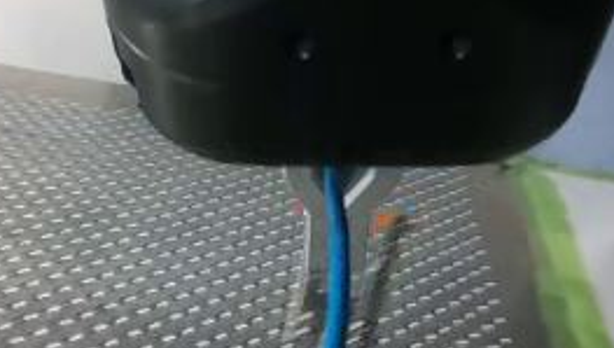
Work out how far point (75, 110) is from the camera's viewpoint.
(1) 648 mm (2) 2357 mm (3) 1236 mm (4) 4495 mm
(1)
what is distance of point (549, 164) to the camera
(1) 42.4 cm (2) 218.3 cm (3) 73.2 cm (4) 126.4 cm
(3)
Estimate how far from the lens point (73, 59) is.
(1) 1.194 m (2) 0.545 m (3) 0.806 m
(1)
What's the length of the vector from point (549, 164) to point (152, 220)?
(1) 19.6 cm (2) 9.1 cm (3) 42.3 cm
(3)
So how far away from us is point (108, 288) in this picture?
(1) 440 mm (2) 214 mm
(1)
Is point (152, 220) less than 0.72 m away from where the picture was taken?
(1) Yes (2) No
(1)
